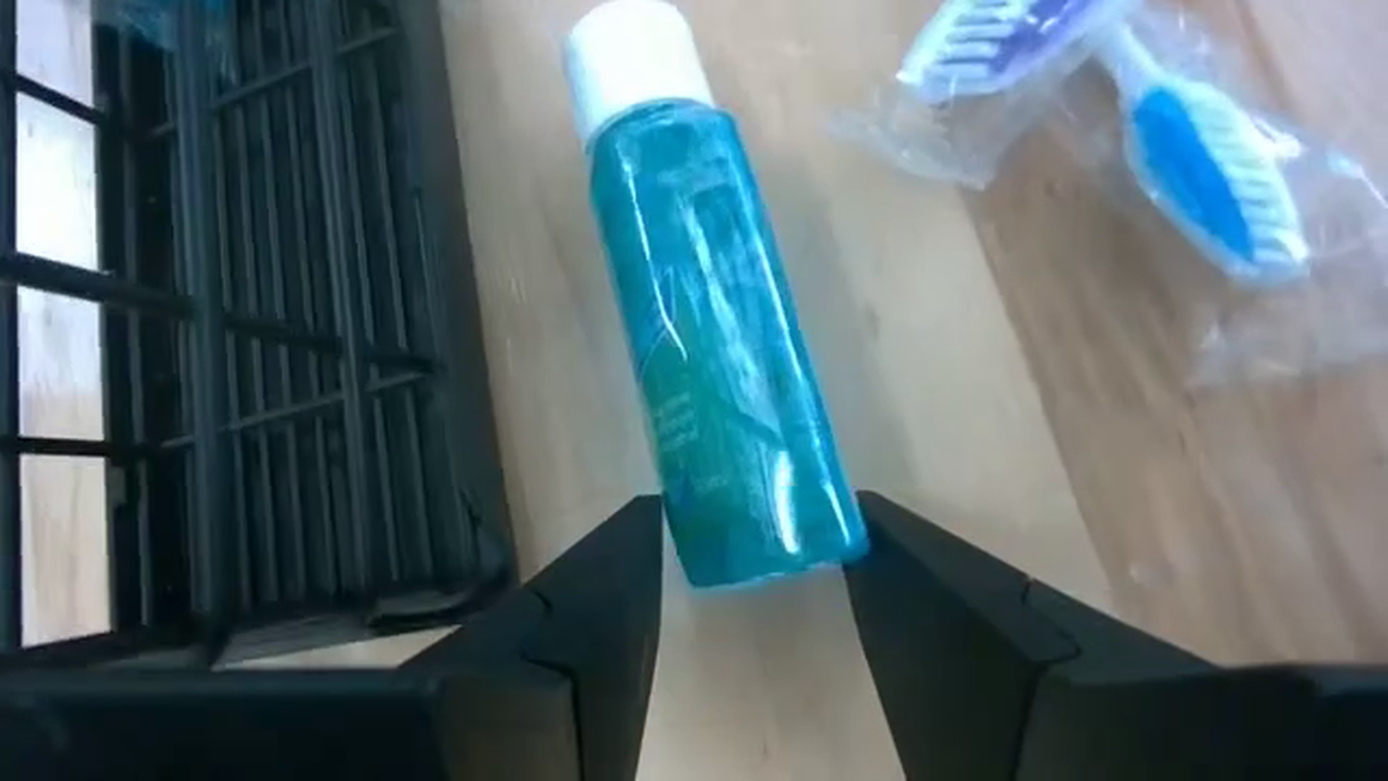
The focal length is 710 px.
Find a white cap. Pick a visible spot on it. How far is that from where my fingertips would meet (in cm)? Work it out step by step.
Where the fingertips would meet: pixel (763, 520), depth ~ 11.0 cm
White cap: pixel (636, 57), depth ~ 10.0 cm
Ahead = object depth - fingertip depth = 10.0 - 11.0 = -1.0 cm
Right of the fingertips ~ -1.9 cm
Down from the fingertips ~ -6.8 cm
Total distance = sqrt(ahead**2 + right**2 + down**2) = sqrt((-1.0)**2 + (-1.9)**2 + (-6.8)**2) = 7.1 cm
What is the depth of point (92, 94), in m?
0.159
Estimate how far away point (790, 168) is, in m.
0.110
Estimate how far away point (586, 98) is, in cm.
10.3
